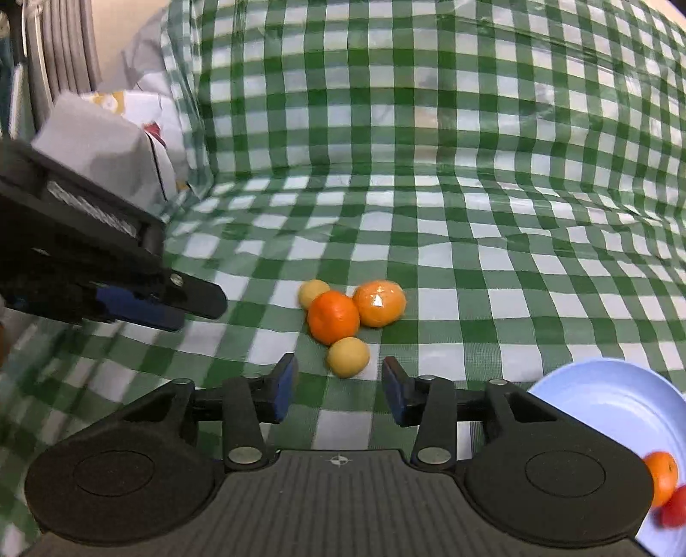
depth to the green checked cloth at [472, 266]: 278mm
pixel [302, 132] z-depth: 428mm
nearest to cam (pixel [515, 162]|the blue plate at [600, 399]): the blue plate at [600, 399]
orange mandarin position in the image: [333, 317]
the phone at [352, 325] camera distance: not in the image
